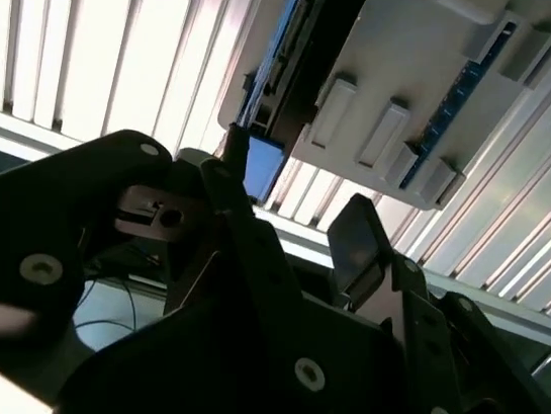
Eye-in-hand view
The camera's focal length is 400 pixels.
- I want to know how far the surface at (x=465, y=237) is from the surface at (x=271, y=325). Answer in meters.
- 0.363m
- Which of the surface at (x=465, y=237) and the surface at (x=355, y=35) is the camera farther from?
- the surface at (x=465, y=237)
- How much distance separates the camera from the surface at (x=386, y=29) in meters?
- 0.281m
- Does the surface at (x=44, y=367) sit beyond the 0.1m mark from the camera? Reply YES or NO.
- NO
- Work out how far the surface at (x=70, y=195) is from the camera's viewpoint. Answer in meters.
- 0.079m
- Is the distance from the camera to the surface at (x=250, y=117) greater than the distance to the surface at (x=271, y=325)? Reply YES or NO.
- YES
